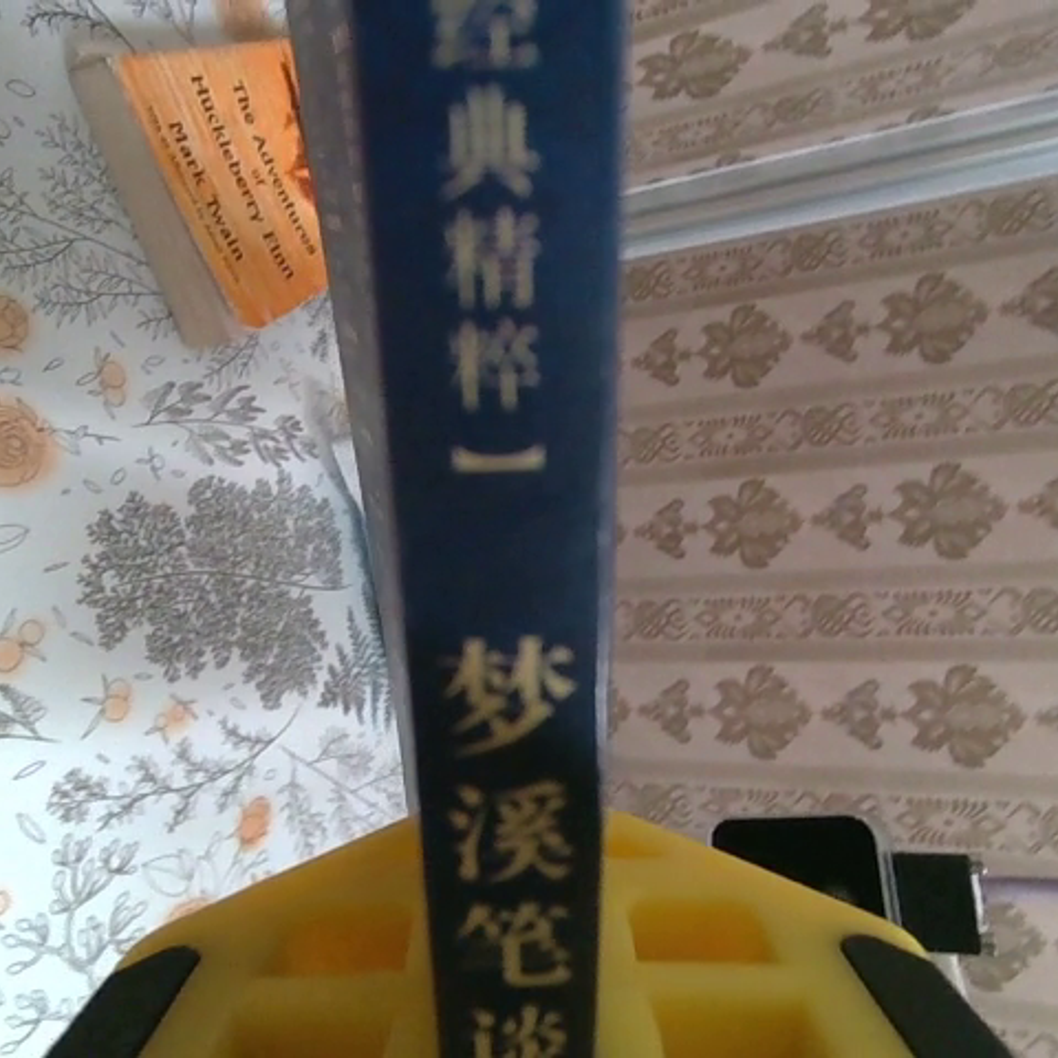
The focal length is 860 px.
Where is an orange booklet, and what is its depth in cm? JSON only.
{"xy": [217, 109], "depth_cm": 34.4}
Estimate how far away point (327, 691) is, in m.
0.421
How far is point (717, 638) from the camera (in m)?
0.651
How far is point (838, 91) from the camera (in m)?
0.571
